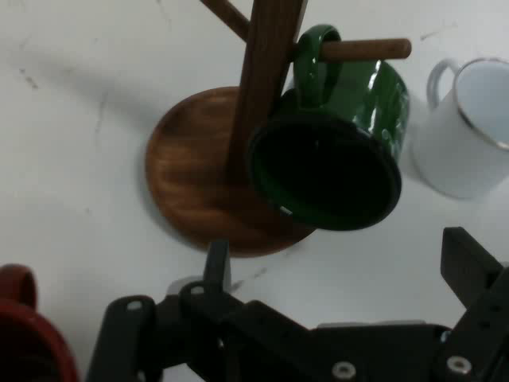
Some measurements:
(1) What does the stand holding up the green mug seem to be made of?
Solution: Brown wood
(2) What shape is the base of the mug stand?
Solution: The base is round, like a flat disc.
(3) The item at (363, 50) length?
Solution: 4.4 cm.
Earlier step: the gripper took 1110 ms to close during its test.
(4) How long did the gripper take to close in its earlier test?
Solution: It took 1110 ms to close.
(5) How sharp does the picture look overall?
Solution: Slightly soft and blurry
